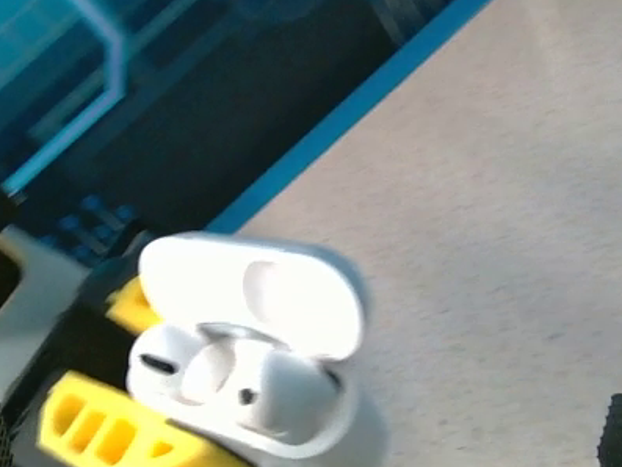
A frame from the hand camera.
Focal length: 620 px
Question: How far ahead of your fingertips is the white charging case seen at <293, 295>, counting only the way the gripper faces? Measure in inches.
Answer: 1.3 in.

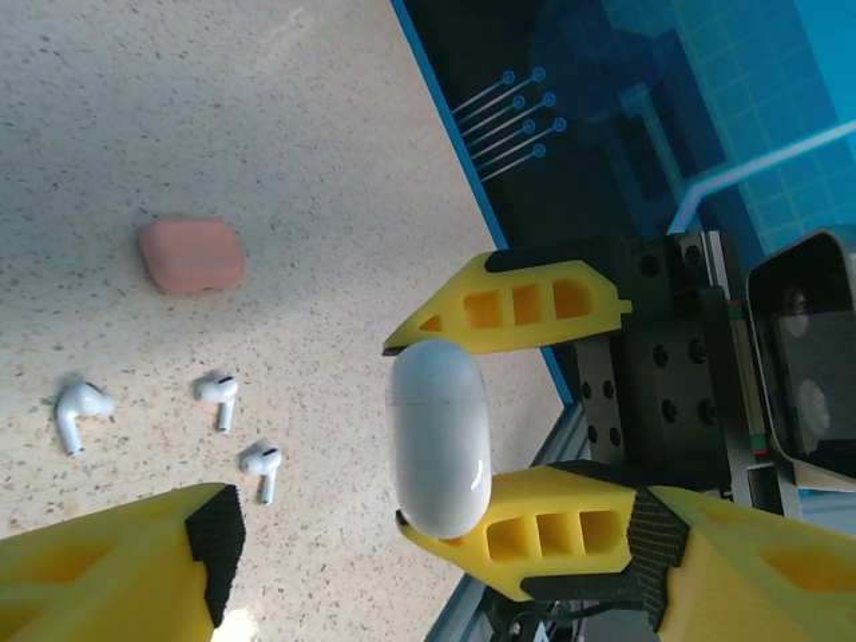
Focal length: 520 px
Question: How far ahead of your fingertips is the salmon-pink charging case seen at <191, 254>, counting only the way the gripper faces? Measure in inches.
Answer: 8.4 in.

